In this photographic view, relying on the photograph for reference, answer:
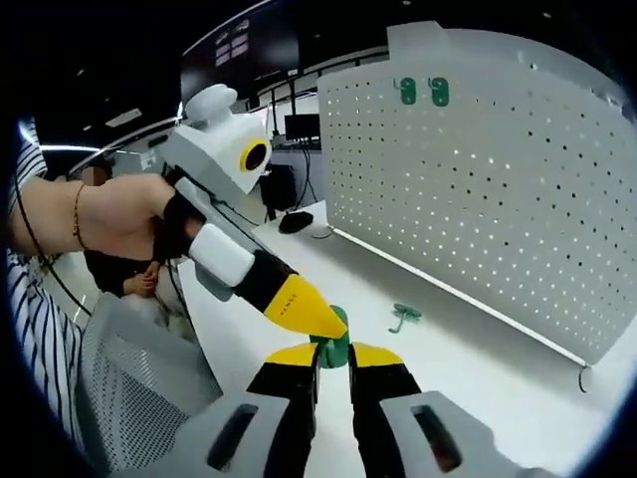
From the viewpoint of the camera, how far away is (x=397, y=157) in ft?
1.025

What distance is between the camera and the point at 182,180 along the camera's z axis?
9.5 centimetres

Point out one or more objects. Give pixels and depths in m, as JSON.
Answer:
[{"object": "white pegboard plate", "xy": [478, 199], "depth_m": 0.236}, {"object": "loose green hook", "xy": [403, 317], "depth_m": 0.287}, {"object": "monitor", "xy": [299, 125], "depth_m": 2.426}]

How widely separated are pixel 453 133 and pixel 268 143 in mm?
240

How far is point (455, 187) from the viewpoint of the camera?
25.8 cm

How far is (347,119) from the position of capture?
350 mm

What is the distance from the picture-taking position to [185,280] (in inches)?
15.49

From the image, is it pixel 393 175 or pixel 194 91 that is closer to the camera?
pixel 393 175

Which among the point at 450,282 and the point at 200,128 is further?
the point at 450,282

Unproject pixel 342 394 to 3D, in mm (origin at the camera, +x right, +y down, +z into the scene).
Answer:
(14, 178, 203)

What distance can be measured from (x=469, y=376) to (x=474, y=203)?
23.8 cm

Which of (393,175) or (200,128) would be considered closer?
(200,128)

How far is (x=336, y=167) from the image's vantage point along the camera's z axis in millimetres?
433

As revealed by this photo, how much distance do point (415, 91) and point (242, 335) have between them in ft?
1.474

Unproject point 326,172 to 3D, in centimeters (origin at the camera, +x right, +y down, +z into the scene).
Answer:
(-0.9, -16.4, 46.4)

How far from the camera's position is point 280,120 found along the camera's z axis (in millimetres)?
4474

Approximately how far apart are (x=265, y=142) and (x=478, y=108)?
25.8cm

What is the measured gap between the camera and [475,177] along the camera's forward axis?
0.227 metres
